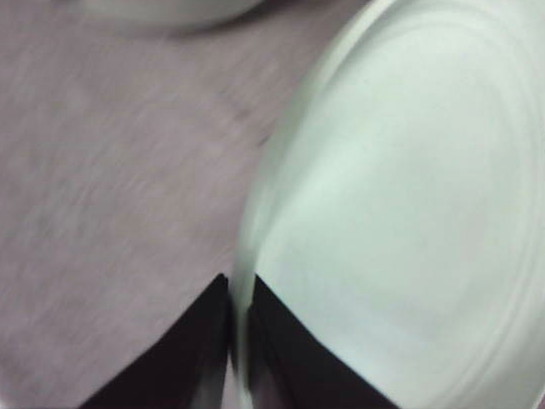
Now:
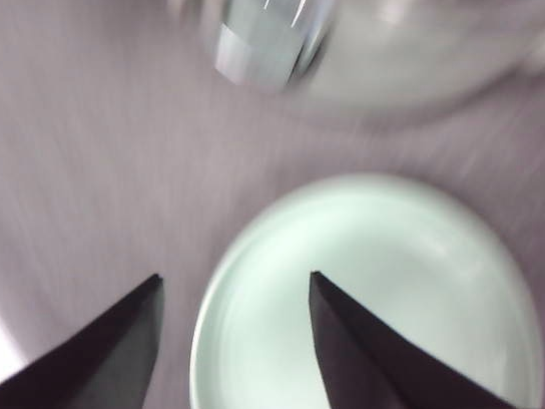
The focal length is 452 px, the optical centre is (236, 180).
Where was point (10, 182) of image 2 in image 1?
out of view
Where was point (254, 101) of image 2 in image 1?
[58, 16]
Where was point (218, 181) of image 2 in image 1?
[27, 97]
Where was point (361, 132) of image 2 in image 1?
[166, 47]
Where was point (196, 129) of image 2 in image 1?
out of view
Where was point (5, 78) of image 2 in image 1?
out of view
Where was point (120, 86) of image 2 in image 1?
out of view
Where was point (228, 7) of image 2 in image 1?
out of view
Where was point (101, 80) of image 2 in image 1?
out of view
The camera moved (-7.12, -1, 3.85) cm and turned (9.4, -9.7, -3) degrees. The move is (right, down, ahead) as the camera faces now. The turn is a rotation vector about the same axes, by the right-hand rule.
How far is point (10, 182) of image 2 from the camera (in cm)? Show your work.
Same point in image 1: out of view, so can't triangulate
Estimated depth ≈ 26.8 cm
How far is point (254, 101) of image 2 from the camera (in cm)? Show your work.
Same point in image 1: (58, 16)
Lens distortion: small
With the camera's turn undone = (58, 16) rotated by (-9.4, 9.7, 3) degrees = (153, 95)
Parallax in x = 153 - 254 = -101 px
Pixels from centre = 153 - 236 = -83 px
Depth = (focal length · move right - pixels from centre · move ahead) / parallax = (452 · (-7.12) - (-83) · 3.85) / (-101) = (-3218.24 - (-319.55)) / (-101) = -2898.69 / (-101) = 28.7 cm
